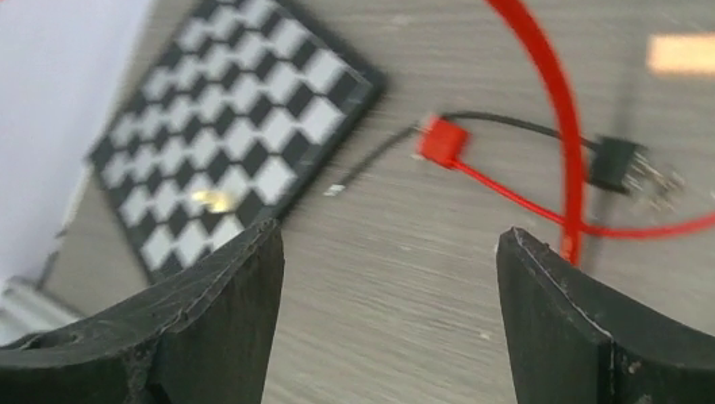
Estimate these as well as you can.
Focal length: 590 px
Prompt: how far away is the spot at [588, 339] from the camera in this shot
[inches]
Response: 3 in

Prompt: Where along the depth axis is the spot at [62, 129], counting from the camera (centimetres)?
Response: 83 cm

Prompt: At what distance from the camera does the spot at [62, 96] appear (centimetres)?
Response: 82 cm

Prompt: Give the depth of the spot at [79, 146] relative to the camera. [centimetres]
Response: 85 cm

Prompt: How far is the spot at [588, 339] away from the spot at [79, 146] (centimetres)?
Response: 89 cm

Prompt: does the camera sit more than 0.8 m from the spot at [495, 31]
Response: nope

